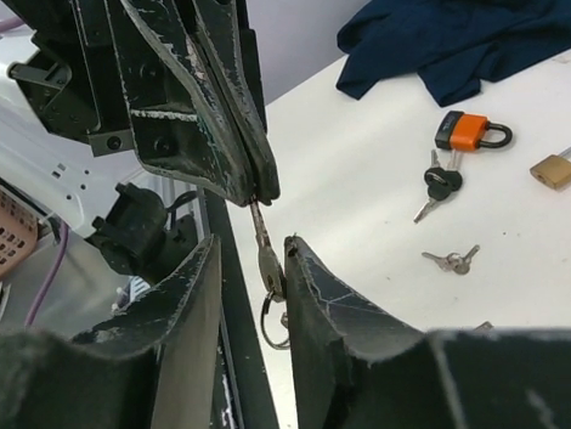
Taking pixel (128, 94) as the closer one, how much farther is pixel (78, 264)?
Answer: 58.2 cm
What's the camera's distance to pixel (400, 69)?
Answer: 63.9 cm
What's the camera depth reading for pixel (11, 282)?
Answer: 82.8 cm
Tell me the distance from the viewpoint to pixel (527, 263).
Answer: 41.3 cm
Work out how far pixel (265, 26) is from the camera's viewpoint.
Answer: 74.8 cm
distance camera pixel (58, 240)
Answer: 83.1 cm
